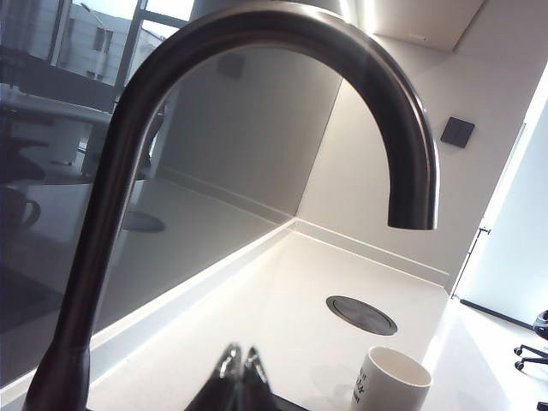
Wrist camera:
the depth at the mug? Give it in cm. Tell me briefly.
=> Its depth is about 47.9 cm.
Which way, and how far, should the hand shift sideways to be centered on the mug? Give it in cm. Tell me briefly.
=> Something like 14.0 cm to the right.
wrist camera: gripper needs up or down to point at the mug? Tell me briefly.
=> Down, toward the mug.
